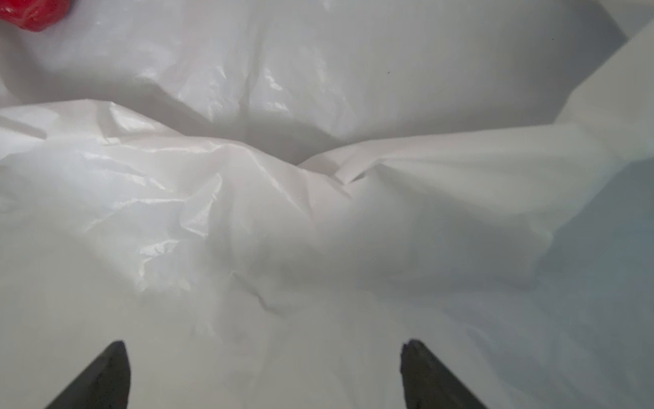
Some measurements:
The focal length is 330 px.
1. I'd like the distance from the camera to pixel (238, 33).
approx. 13.0 centimeters
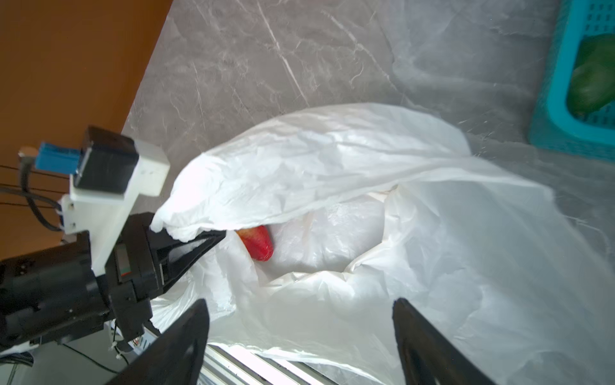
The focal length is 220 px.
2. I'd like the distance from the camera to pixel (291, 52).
approx. 44.0 centimeters
